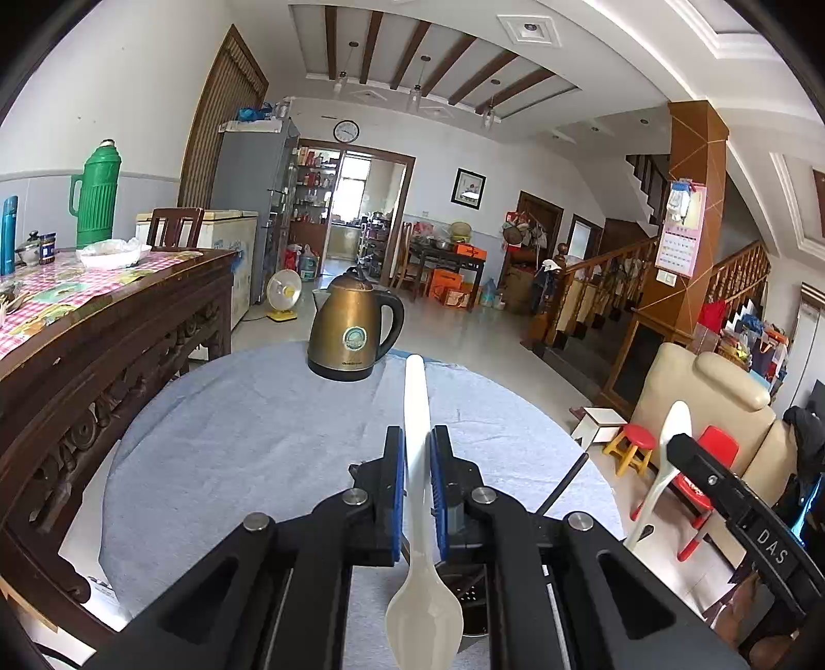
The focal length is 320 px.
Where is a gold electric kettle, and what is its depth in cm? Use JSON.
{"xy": [345, 347], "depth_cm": 63.5}
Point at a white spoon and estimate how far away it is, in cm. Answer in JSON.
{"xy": [425, 622], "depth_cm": 9.5}
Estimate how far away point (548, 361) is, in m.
2.960
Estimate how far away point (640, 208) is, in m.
3.738
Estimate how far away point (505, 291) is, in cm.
475.3
